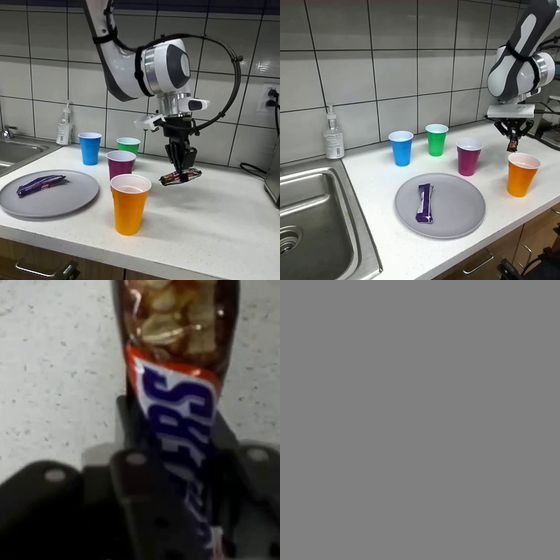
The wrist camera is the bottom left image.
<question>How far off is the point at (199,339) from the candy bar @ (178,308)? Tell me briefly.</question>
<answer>The point at (199,339) lies at a distance from the candy bar @ (178,308) of about 9 millimeters.</answer>
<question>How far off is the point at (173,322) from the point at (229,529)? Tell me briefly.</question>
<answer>The point at (173,322) lies at a distance from the point at (229,529) of about 50 millimeters.</answer>
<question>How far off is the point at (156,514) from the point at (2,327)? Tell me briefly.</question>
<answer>The point at (156,514) lies at a distance from the point at (2,327) of about 180 millimeters.</answer>
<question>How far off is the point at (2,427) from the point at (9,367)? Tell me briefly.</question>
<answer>The point at (2,427) lies at a distance from the point at (9,367) of about 37 millimeters.</answer>
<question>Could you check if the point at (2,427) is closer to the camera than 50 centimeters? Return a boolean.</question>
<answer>true</answer>
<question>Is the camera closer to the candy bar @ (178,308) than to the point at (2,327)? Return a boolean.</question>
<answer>true</answer>
